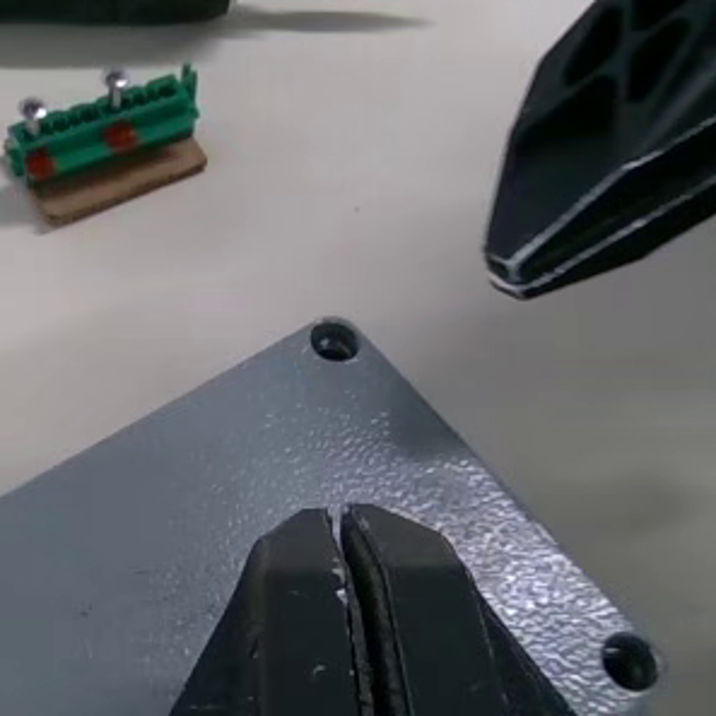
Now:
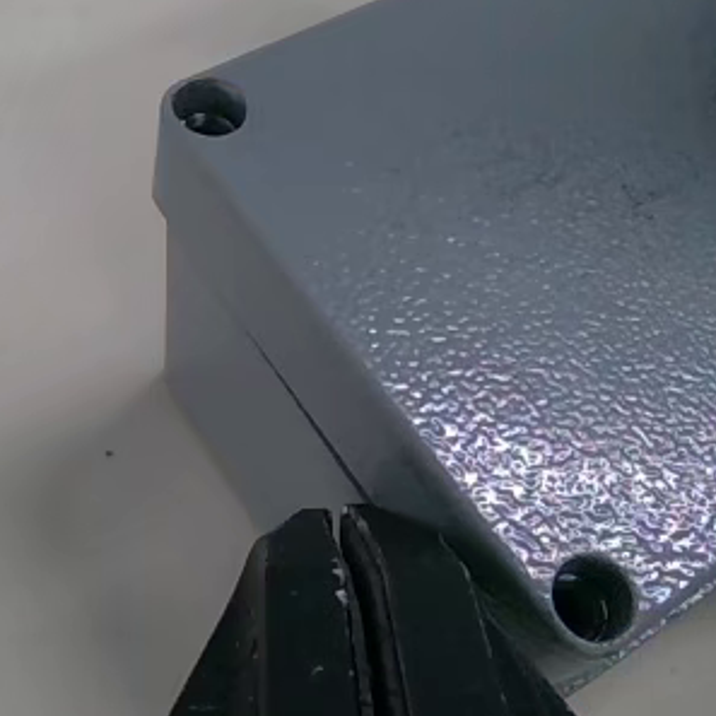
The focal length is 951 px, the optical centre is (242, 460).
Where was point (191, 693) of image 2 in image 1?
on the gripper
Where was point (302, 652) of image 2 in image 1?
on the gripper
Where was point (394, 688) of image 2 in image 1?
on the gripper
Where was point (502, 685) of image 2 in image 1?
on the gripper
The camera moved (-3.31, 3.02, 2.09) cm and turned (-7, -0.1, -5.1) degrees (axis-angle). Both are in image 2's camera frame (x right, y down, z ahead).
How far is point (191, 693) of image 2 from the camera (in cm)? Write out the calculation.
Same point in image 1: it moves with the camera, so can't triangulate
Depth ≈ 6.8 cm
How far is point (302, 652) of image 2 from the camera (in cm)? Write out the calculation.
Same point in image 1: it moves with the camera, so can't triangulate
Depth ≈ 7.0 cm
